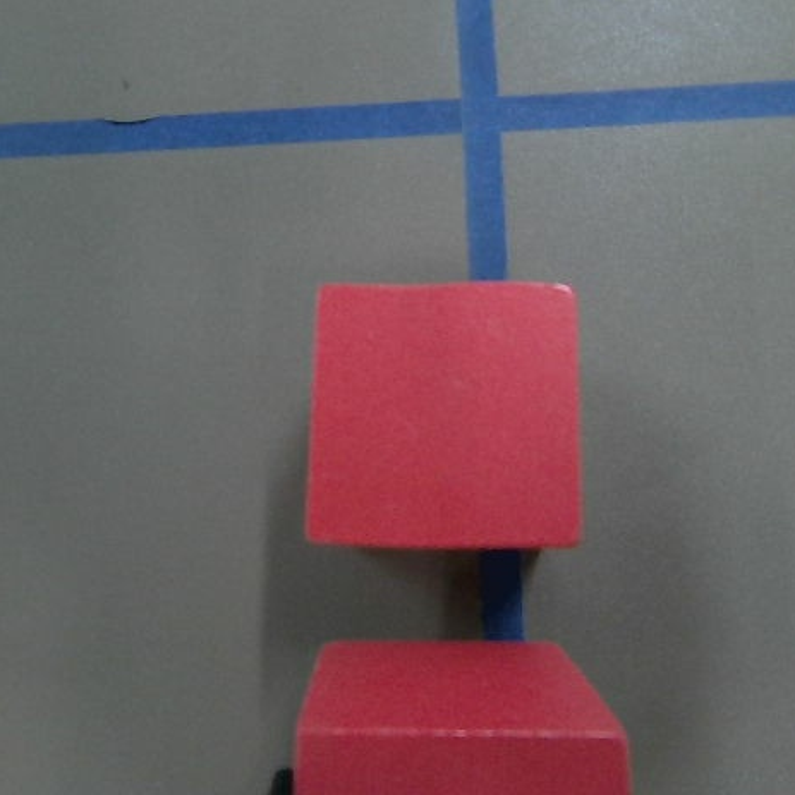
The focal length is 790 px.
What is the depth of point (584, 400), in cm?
19.7
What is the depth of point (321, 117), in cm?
21.5
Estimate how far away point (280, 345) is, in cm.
20.5
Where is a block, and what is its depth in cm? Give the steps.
Pixel: (445, 407)
Endpoints: (313, 415), (577, 415)
Size in the image = 577 - 313 = 264 px
Real size ≈ 5.0 cm
Depth = focal length · real size / size in the image = 790 · 5.0 / 264 = 15.0 cm
